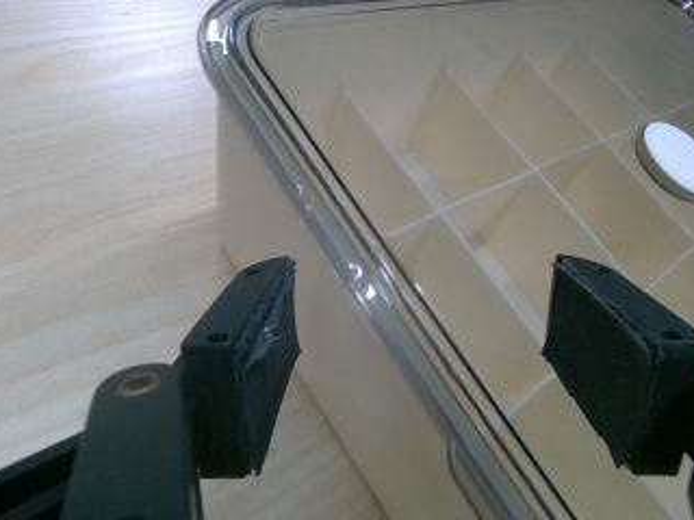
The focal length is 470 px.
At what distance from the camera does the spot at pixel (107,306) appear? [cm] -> 16.3
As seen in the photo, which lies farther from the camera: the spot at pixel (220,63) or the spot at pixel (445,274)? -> spot at pixel (445,274)
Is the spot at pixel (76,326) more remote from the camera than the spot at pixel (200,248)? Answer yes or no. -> No
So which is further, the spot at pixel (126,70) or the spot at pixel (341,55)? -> spot at pixel (126,70)
